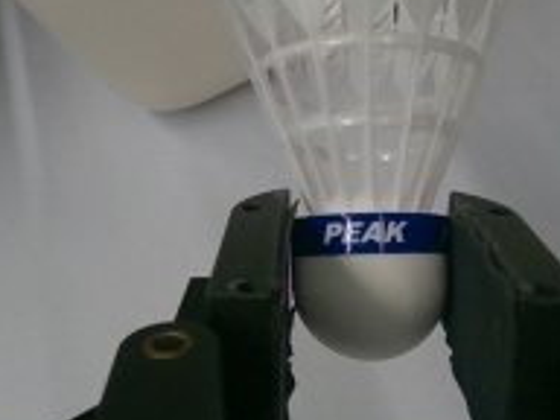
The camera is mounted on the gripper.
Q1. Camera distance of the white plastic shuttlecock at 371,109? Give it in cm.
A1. Roughly 8.6 centimetres from the viewpoint.

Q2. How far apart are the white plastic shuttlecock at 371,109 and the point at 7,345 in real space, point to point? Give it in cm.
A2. 19.1 centimetres or so.

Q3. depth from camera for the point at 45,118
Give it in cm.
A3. Close to 27.2 centimetres.

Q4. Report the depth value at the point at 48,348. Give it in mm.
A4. Approximately 224 millimetres.

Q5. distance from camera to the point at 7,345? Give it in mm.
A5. Depth: 230 millimetres.

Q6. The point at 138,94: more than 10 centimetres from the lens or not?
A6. yes

